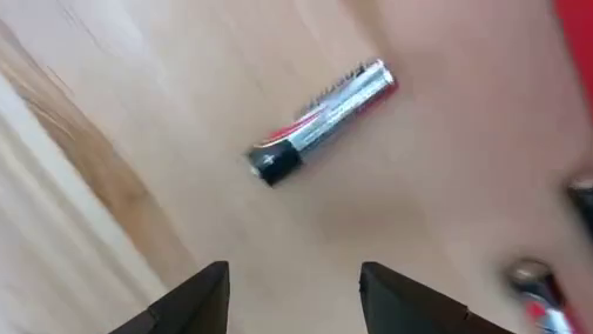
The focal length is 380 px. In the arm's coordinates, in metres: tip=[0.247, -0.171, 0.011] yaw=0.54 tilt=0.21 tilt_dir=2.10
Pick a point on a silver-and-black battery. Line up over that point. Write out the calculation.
Silver-and-black battery: at (322, 121)
Going straight down, the gripper lands at: (291, 250)
Offset right in the image ≈ 0.010 m
Offset up in the image ≈ 0.049 m
Image right, in the arm's axes = (cos(yaw), sin(yaw)) = (cos(0.54), sin(0.54)) = (0.858, 0.514)
Image up, in the arm's axes = (-sin(yaw), cos(yaw)) = (-0.514, 0.858)
Move = offset right · image right + offset up · image up = 0.010 · (0.858, 0.514) + 0.049 · (-0.514, 0.858) = (-0.017, 0.047) m
Goal = tip + move = (0.247, -0.171) + (-0.017, 0.047) = (0.230, -0.124) m
Distance to move = √((-0.017)² + 0.047²) = 0.050 m
Already lined up (within 0.02 m)? 0.050 ≥ 0.02, so no
